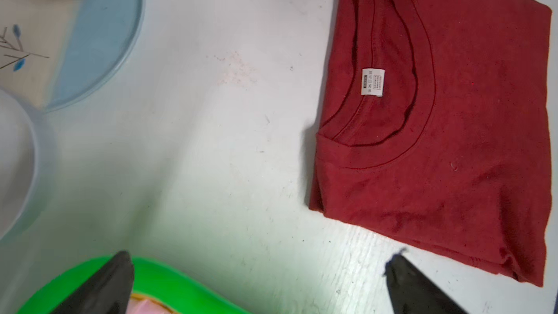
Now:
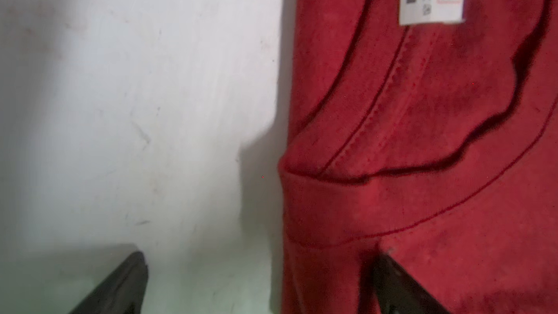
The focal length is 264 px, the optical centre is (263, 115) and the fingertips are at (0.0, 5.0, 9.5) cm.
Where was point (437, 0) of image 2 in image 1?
[373, 88]
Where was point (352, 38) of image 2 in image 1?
[345, 96]
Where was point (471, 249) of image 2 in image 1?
[391, 187]
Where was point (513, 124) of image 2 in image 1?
[402, 134]
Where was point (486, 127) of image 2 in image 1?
[392, 134]
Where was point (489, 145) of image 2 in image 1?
[393, 141]
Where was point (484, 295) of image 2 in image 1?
[399, 211]
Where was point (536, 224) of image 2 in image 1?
[422, 184]
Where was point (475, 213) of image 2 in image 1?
[391, 170]
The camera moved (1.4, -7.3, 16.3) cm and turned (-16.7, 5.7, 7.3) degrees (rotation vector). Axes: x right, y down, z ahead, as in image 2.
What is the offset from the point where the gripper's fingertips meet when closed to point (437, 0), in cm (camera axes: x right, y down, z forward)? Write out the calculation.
Same point in image 1: (373, 88)
Lens distortion: small
Corrected for the turn = (373, 88) rotated by (16.7, -5.7, -7.3) degrees = (341, -5)
Disparity in x = 341 - 437 = -96 px
Pixels from centre = 341 - 263 = 78 px
Depth = (focal length * move right - pixels from centre * move ahead) / disparity = (264 * 1.4 - 78 * 16.3) / (-96) = (369.6 - 1271.4) / (-96) = -901.8 / (-96) = 9.4 cm
Right of the camera ~ 6.2 cm
Down from the camera ~ -3.8 cm
From the fingertips = (right, down, depth) - fingertips = (6.2, -3.8, 9.4) - (0.0, 5.0, 9.5) = (6.2, -8.8, -0.1) cm
Is that point where the fingertips would close? no
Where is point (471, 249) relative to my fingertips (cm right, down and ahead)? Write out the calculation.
Same point in image 1: (391, 187)
Lens distortion: small
Corrected for the turn = (391, 187) rotated by (16.7, -5.7, -7.3) degrees = (360, 93)
Disparity in y = 93 - 249 = -156 px
Pixels from centre = 93 - 115 = -22 px
Depth = (focal length * move down - pixels from centre * move ahead) / disparity = (264 * (-7.3) - (-22) * 16.3) / (-156) = (-1927.2 - (-358.6)) / (-156) = -1568.6 / (-156) = 10.1 cm
Right of the camera ~ 8.0 cm
Down from the camera ~ 4.8 cm
From the fingertips = (right, down, depth) - fingertips = (8.0, 4.8, 10.1) - (0.0, 5.0, 9.5) = (8.0, -0.2, 0.6) cm
Is that point where the fingertips would close? no
